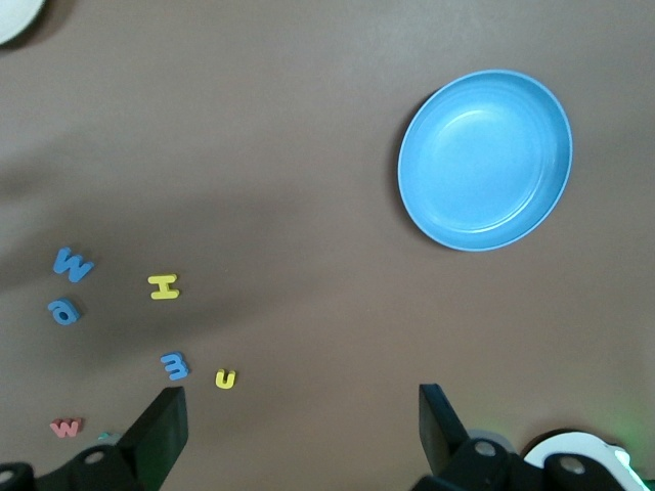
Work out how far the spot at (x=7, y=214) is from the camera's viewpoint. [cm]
44.7
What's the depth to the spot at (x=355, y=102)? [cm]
43.2
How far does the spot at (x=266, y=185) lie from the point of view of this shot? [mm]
454
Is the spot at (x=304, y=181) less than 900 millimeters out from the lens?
yes
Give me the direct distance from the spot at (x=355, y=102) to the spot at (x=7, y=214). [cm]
41.4
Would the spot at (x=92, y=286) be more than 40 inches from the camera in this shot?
no
